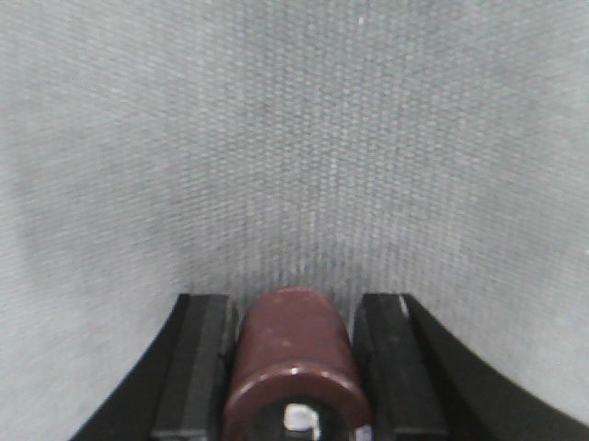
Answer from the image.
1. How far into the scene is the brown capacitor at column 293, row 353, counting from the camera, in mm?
around 86 millimeters
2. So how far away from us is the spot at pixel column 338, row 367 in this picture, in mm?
around 86 millimeters
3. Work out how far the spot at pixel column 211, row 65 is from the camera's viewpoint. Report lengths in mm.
around 111 millimeters
